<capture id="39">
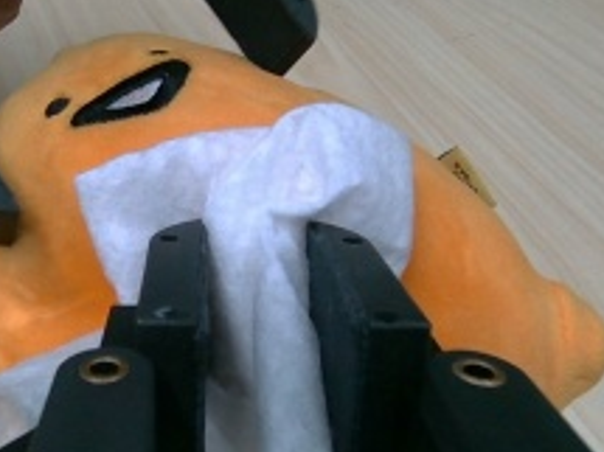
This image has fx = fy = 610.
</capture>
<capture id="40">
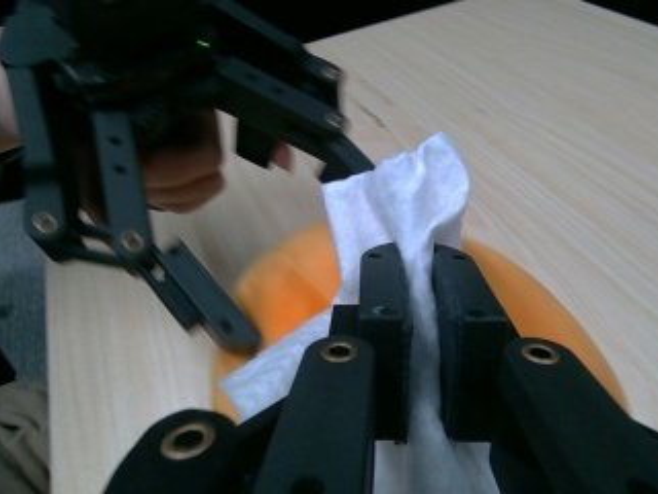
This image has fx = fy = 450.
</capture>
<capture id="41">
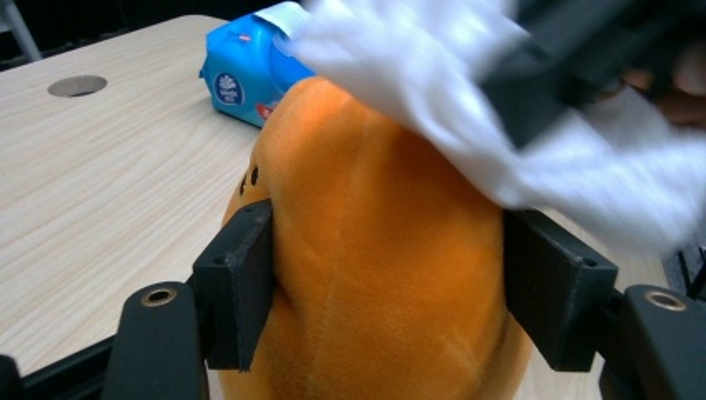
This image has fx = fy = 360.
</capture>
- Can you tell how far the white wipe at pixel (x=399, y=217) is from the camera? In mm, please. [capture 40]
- 121 mm.
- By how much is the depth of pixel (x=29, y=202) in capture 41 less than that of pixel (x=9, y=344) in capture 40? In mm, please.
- 899 mm.
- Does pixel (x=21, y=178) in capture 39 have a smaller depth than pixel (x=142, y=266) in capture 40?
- Yes.
